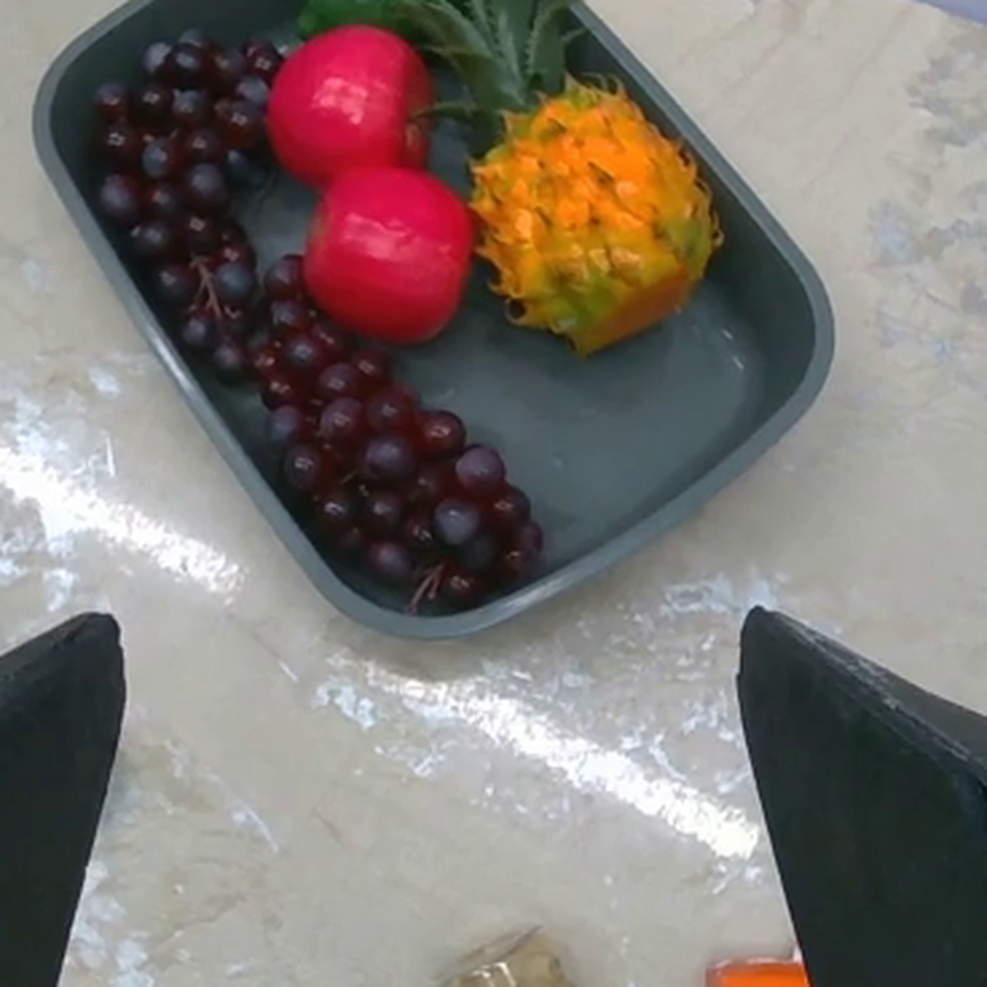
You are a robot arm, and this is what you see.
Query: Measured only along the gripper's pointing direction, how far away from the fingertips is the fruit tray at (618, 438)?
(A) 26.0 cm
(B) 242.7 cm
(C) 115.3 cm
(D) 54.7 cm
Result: (A) 26.0 cm
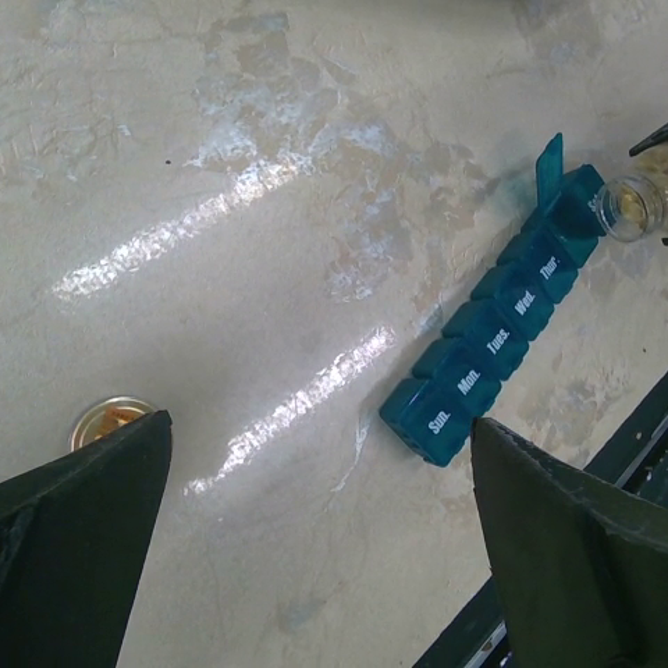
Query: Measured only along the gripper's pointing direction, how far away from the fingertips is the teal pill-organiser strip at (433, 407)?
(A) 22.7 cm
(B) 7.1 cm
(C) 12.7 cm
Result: (B) 7.1 cm
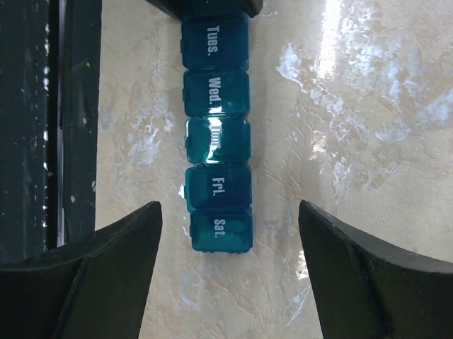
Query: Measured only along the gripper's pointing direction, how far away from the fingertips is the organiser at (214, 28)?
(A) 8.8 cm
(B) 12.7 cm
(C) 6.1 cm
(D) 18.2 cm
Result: (A) 8.8 cm
